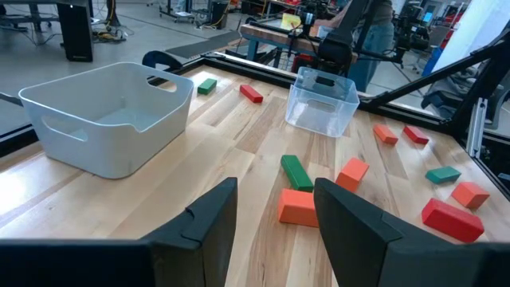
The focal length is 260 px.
Prompt: If a vertical line through the gripper splits the frame and I delete the piece lacking the red block seen at [443, 218], is it the left or right piece that gets deleted?
A) left
B) right
Response: A)

Prompt: Which side of the orange block seen at [296, 206], left or right, should a spoon go if it must sit between the orange block seen at [296, 206] and the red block seen at [443, 218] in the picture?
A) left
B) right
Response: B)

